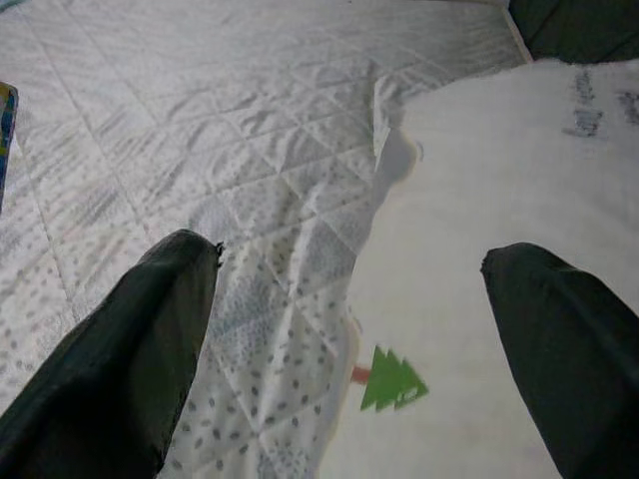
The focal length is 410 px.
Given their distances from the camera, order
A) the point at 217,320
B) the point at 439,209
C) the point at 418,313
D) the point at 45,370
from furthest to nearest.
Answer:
1. the point at 217,320
2. the point at 439,209
3. the point at 418,313
4. the point at 45,370

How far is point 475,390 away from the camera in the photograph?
21.8 cm

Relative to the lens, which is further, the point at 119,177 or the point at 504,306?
the point at 119,177

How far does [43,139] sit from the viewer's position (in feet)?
2.01

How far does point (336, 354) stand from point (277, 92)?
519 millimetres

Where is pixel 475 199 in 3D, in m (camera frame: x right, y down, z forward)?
(0.117, -0.027, 0.305)

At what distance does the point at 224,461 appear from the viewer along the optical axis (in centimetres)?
31.4

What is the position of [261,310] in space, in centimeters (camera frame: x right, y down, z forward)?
(-5.9, 7.6, 41.3)

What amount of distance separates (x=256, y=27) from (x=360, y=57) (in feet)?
0.92

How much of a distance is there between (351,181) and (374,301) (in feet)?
0.97

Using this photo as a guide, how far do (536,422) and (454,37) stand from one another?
102.3cm

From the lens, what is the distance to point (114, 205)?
512 millimetres

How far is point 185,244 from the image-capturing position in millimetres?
86

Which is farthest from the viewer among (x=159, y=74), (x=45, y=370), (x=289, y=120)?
(x=159, y=74)

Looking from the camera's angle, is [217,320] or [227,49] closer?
[217,320]

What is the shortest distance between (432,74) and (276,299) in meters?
0.61

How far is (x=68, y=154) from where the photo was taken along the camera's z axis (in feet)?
1.92

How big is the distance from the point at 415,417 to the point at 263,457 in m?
0.15

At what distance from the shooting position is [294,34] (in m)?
0.93

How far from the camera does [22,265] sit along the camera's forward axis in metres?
0.44

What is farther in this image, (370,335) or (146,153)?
(146,153)

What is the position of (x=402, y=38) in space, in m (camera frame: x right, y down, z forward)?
(0.190, -0.450, 0.928)

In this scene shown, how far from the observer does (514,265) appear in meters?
0.09
